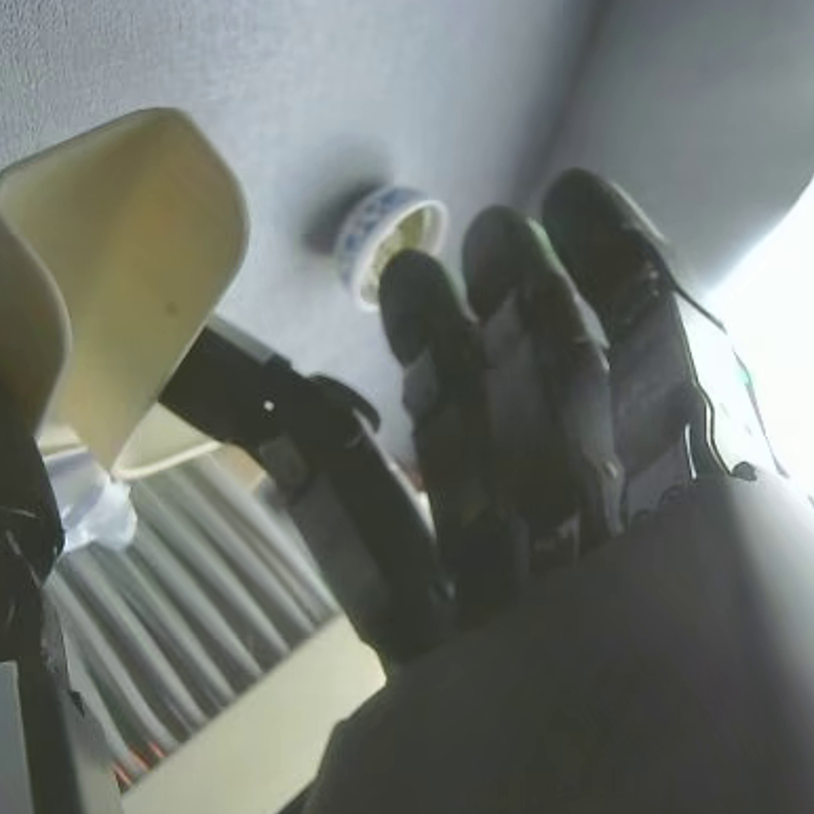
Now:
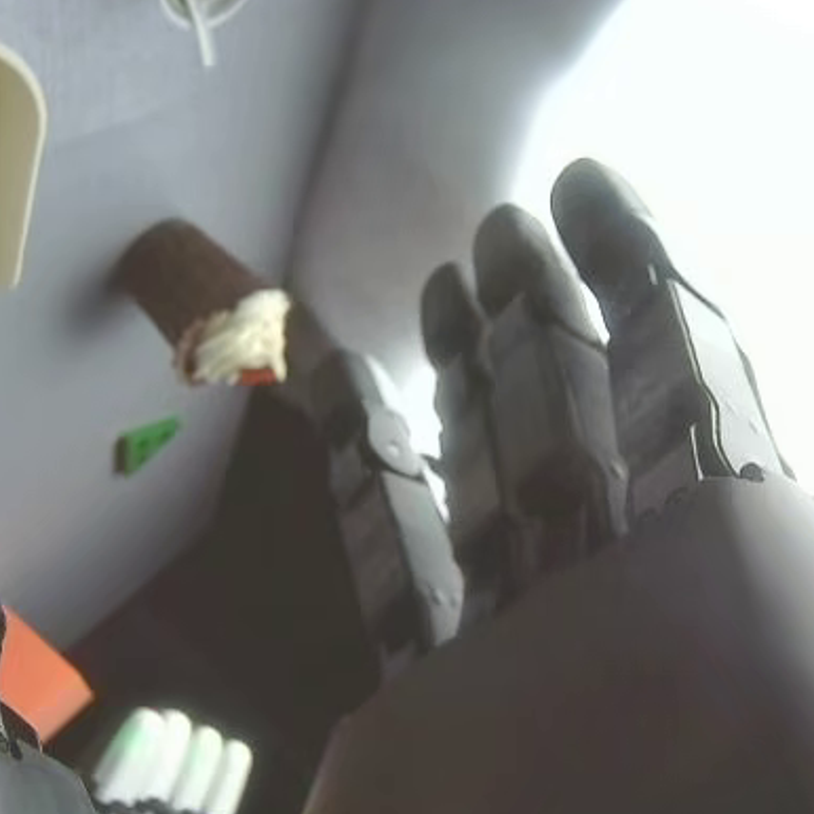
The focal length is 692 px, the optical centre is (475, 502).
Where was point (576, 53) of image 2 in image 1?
[722, 272]
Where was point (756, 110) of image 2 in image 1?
out of view
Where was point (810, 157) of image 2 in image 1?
out of view
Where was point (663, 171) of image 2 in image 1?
[809, 359]
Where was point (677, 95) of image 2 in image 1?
out of view
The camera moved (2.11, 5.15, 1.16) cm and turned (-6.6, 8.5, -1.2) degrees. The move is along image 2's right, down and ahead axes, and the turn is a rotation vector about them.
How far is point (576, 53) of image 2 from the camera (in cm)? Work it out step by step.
Match in image 1: (722, 272)
Lens distortion: small
Corrected for the turn = (722, 272) rotated by (6.6, -8.5, 1.2) degrees = (625, 196)
Parallax in y = 196 - 53 = 143 px
Pixels from centre = 196 - 502 = -306 px
Depth = (focal length × move down - pixels from centre × move ahead) / parallax = (692 × 5.15 - (-306) × 1.16) / 143 = (3563.8 - (-354.96)) / 143 = 3918.76 / 143 = 27.4 cm
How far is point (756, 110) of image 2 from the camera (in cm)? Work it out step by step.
Match in image 1: out of view, so can't triangulate
Depth ≈ 28.9 cm
